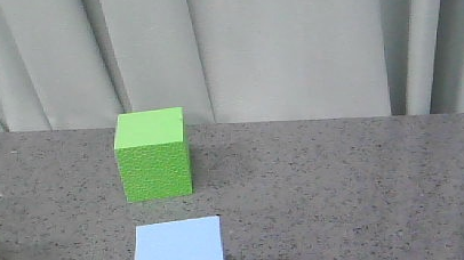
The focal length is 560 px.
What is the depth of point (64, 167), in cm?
57.4
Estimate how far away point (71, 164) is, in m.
0.577
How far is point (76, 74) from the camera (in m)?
0.591
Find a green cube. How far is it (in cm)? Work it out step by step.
Location: (150, 145)
Opposite edges: (146, 110), (158, 197)
Apparent size = √((158 - 146)² + (197 - 110)²) = 88 px
Actual size ≈ 8.3 cm
Distance = focal length × actual size / apparent size = 560 × 8.3 / 88 = 52.8 cm
